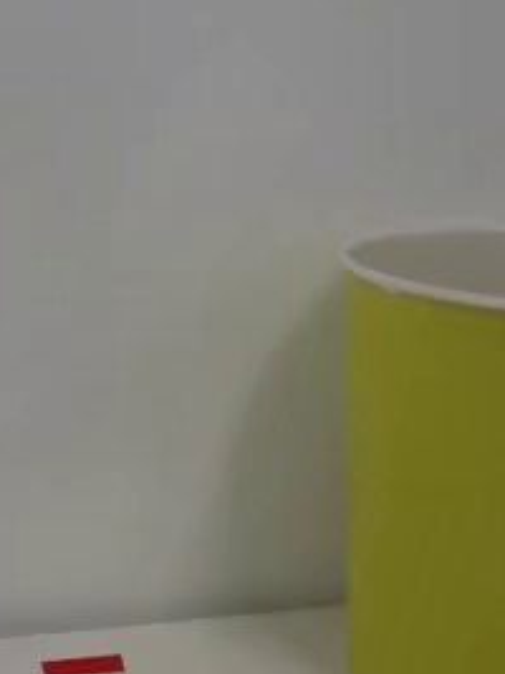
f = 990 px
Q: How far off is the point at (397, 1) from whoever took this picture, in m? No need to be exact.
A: 0.55 m
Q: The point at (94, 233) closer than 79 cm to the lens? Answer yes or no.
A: yes
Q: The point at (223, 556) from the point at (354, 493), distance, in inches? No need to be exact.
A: 5 in
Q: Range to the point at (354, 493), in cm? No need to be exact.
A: 51 cm
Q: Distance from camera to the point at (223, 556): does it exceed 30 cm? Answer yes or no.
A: yes
